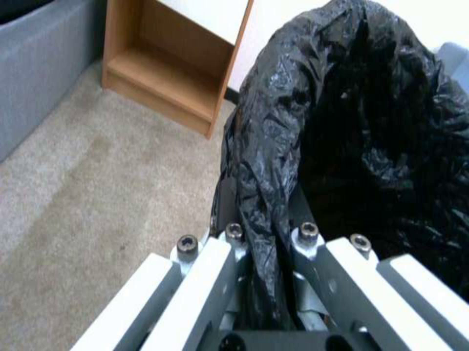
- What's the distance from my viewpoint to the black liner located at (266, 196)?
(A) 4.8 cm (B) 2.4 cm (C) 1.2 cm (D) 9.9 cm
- D
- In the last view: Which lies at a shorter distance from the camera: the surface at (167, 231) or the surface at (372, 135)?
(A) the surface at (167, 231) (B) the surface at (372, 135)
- B
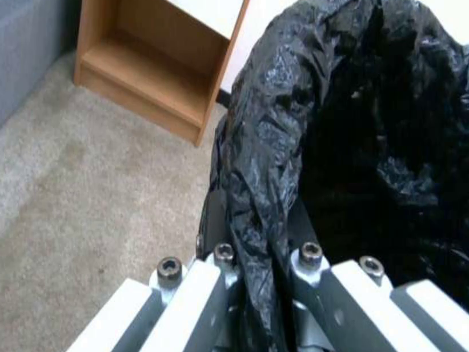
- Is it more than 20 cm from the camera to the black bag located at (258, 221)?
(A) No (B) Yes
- A
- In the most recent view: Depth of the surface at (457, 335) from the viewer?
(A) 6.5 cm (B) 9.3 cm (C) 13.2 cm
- A
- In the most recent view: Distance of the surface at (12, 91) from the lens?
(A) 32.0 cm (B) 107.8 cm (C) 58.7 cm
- C
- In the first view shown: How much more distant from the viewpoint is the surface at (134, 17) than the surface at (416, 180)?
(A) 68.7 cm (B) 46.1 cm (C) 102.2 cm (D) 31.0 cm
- A
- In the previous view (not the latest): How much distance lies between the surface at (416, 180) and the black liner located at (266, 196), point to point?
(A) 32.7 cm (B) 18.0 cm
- B
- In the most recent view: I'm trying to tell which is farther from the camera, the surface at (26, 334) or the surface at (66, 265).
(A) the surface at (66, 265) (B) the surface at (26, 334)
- A
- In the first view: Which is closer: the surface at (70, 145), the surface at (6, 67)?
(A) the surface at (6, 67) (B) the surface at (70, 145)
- A
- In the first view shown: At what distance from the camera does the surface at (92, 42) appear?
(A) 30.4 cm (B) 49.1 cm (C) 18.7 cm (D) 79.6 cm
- D
